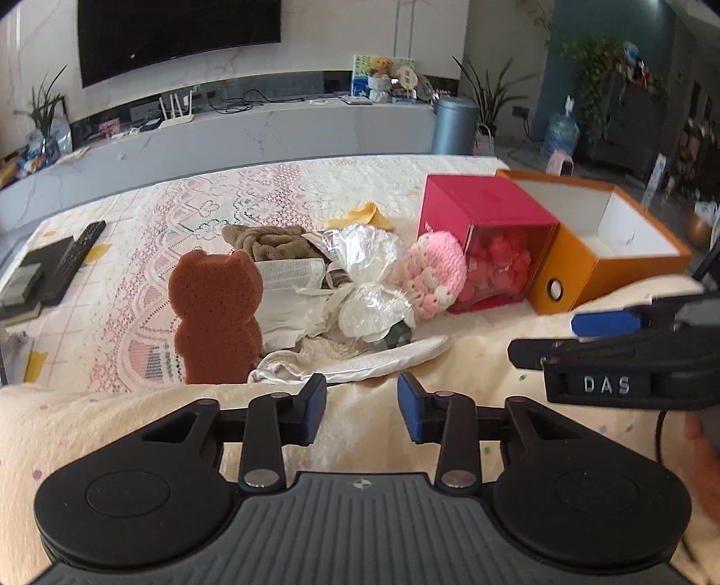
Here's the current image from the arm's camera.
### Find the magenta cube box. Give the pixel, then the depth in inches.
(486,212), 12.2 inches

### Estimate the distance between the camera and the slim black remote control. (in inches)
15.9 inches

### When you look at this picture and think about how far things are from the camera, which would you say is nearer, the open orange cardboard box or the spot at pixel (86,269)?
the open orange cardboard box

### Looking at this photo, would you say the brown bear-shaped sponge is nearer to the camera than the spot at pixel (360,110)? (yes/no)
yes

